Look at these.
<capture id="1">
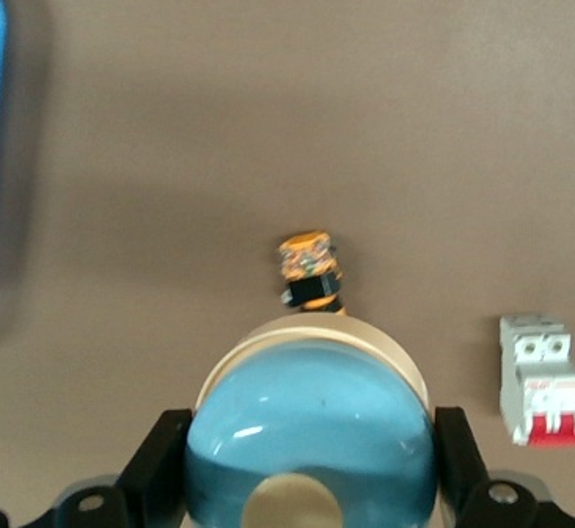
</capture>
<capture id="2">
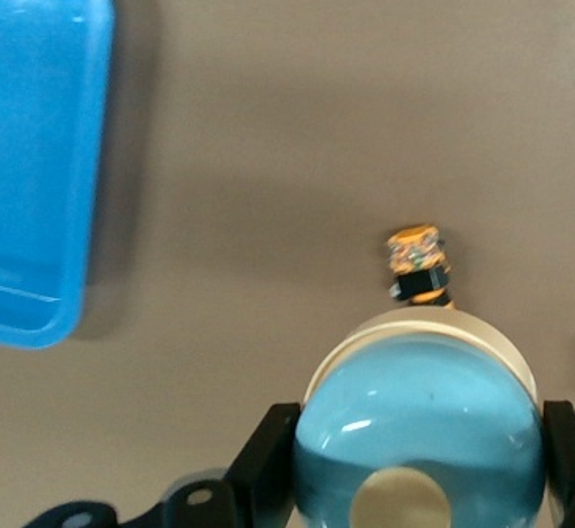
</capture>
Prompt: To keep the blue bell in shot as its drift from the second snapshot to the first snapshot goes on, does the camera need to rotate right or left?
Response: Left.

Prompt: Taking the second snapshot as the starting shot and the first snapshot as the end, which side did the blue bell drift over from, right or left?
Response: Right.

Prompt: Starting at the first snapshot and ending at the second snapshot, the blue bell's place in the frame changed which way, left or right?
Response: Right.

